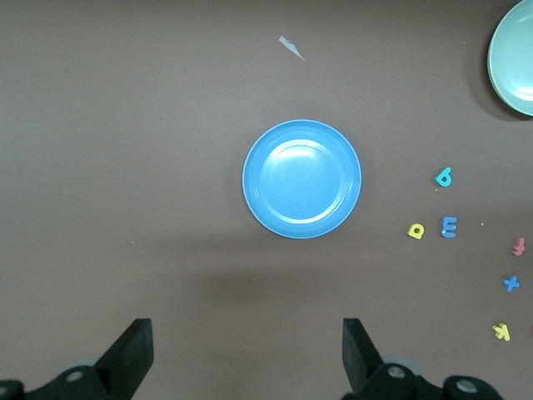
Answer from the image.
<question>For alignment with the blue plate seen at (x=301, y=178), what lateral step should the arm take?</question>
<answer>0.066 meters right, roughly.</answer>
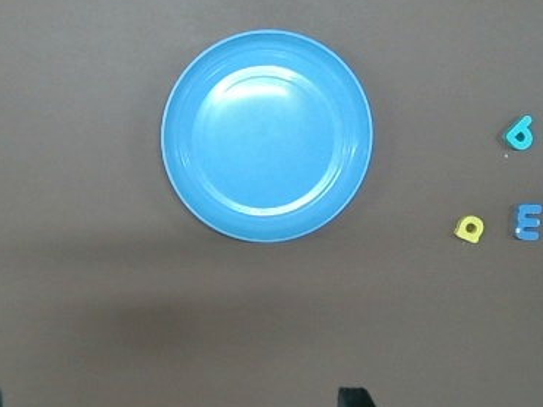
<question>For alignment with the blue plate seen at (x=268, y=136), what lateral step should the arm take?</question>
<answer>0.068 meters right, roughly.</answer>
